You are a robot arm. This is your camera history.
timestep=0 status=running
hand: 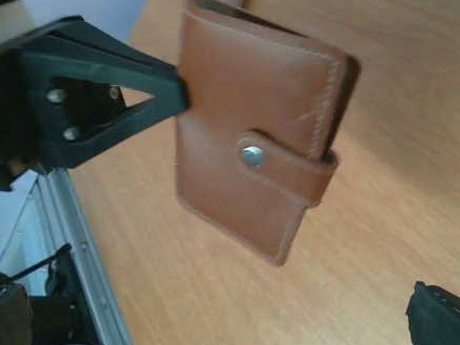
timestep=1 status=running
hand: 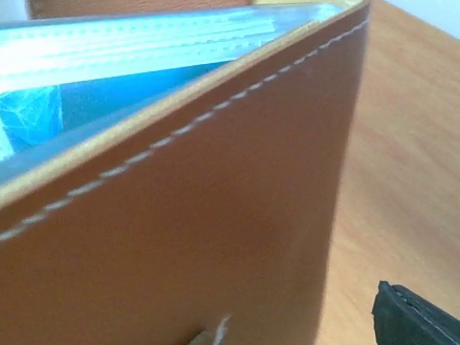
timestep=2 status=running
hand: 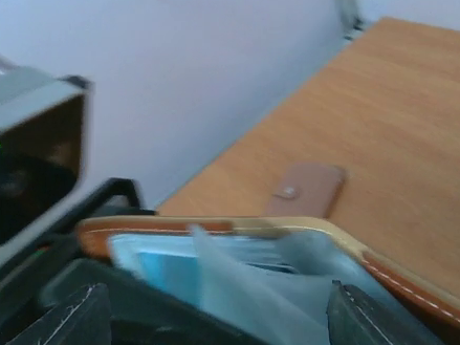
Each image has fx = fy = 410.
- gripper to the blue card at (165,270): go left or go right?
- Left.
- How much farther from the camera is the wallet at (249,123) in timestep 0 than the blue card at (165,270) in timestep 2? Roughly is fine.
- 31 mm.
